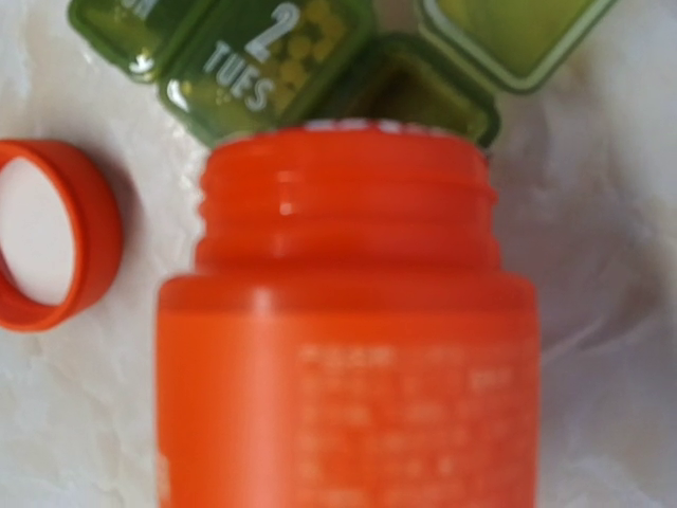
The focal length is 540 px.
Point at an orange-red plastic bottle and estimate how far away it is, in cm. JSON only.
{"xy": [349, 338], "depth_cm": 4.9}
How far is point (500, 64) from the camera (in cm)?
9.2
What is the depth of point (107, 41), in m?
0.103
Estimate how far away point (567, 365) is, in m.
0.122
